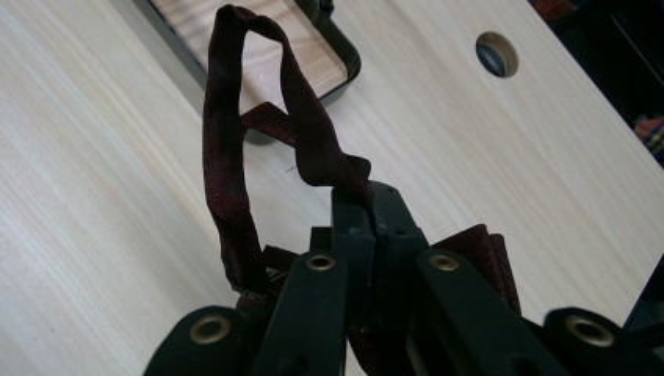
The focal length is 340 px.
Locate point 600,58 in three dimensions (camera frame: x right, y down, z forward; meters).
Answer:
(0.826, -0.396, 1.037)

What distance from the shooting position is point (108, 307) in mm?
192

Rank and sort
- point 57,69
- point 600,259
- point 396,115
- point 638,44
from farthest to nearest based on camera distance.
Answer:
point 638,44
point 600,259
point 396,115
point 57,69

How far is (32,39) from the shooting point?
211 mm

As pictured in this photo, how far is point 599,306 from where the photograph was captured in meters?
0.291

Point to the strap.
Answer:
[227, 157]

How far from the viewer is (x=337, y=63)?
0.256 metres

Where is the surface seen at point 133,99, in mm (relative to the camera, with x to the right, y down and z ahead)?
(-128, -57, 220)

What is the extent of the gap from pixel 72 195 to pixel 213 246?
0.086 meters

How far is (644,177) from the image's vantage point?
34.2 cm

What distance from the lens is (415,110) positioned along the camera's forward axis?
28.0 centimetres

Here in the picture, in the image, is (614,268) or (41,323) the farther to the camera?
(614,268)

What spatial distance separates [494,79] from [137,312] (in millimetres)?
335

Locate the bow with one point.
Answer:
(486, 251)

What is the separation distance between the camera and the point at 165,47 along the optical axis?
232 mm

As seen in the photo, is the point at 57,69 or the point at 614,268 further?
the point at 614,268

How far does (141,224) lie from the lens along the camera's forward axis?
206mm

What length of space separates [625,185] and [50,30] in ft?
1.611

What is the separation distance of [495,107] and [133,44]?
0.959ft
